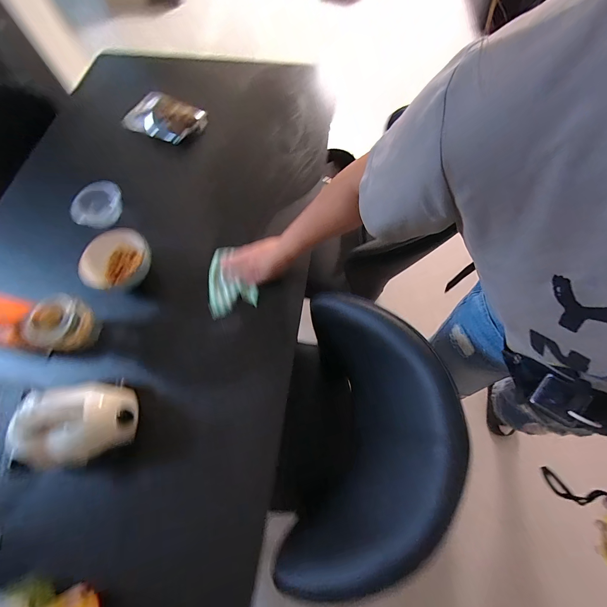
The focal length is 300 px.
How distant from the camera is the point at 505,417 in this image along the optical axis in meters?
0.820

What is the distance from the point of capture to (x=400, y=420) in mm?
505

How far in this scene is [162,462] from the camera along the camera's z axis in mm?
502

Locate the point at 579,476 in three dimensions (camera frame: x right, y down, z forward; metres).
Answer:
(0.936, 0.585, 1.014)

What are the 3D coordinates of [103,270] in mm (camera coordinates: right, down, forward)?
(-408, -68, 611)

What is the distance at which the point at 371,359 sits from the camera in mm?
571

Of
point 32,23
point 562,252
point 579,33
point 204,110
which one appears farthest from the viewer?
point 32,23

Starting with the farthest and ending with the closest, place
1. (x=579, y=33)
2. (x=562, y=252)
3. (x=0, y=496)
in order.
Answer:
1. (x=0, y=496)
2. (x=562, y=252)
3. (x=579, y=33)

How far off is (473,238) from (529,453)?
1230 millimetres

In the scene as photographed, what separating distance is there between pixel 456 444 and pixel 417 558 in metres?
0.152

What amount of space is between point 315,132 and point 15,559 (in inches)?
41.65

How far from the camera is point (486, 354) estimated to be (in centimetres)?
56.8

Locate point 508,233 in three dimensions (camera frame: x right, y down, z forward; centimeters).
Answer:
(16.4, -5.6, 24.0)

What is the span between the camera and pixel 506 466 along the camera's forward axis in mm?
1131

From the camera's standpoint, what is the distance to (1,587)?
1.379 ft

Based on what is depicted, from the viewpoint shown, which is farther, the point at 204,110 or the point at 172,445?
the point at 204,110

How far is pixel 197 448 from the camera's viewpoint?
20.32 inches

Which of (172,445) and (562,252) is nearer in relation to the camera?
(562,252)

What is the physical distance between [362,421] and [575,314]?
17.02 inches

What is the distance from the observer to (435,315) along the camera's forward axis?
1.011 meters

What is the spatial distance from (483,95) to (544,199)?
3.08 inches

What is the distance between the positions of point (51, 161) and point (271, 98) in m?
0.696

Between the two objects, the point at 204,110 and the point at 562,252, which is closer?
the point at 562,252
